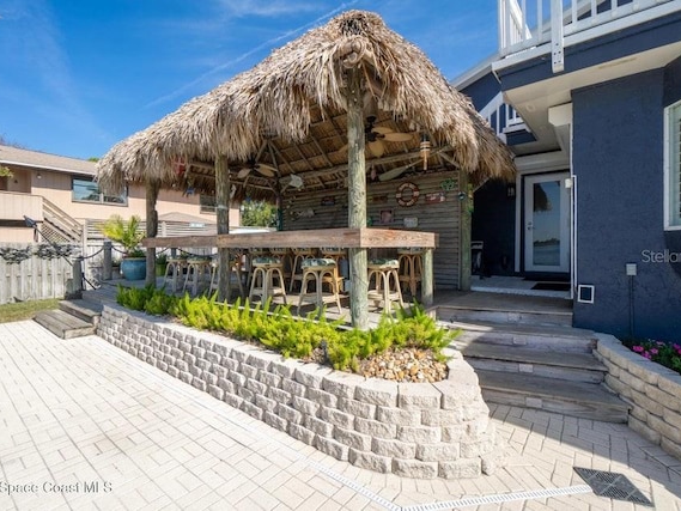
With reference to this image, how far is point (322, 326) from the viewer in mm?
3446

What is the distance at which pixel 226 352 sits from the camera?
12.1ft

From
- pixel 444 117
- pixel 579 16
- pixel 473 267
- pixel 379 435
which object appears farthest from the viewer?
pixel 473 267

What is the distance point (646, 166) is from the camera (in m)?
3.77

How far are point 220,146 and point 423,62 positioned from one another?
2.86 m

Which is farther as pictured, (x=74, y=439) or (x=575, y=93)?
(x=575, y=93)

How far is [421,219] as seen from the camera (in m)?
7.26

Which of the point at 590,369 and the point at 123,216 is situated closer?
the point at 590,369

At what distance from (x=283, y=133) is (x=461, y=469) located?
374 cm

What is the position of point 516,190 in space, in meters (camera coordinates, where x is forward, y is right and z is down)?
(7.84, 4.23, -1.56)

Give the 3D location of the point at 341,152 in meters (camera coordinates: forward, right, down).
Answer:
(6.93, 0.02, -2.22)

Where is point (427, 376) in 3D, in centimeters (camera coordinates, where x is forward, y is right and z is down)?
(274, 74, 102)

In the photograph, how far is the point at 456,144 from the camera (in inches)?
192

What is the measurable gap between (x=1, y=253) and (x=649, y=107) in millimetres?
13699

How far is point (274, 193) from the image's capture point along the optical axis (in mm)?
9397

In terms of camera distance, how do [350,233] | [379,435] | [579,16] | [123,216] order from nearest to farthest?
[379,435], [350,233], [579,16], [123,216]

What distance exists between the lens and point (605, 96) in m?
4.02

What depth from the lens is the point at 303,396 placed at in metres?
2.93

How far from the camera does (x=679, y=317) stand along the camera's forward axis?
11.8ft

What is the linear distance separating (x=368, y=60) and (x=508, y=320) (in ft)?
12.2

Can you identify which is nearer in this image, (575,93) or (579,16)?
(575,93)

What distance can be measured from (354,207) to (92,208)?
16277mm

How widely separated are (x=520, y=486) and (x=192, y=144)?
17.3 feet
